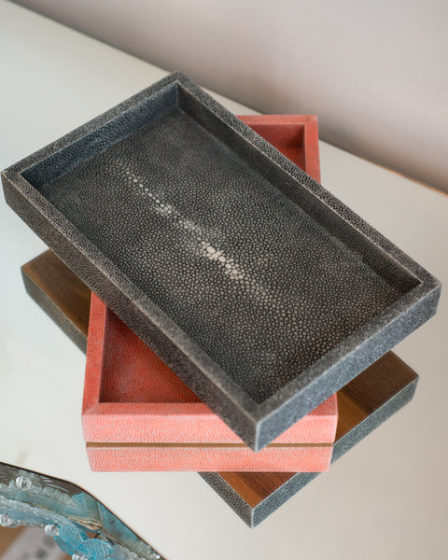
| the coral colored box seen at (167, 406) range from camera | 53.2 cm |
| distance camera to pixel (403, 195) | 68.0 cm |
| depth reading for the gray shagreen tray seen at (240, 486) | 56.7 cm |
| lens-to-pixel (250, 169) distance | 61.0 cm |
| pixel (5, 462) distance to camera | 59.9 cm |
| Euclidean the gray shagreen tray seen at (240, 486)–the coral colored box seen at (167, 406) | 6.7 cm |
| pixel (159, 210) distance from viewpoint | 59.2 cm |
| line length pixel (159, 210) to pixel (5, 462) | 15.7 cm |
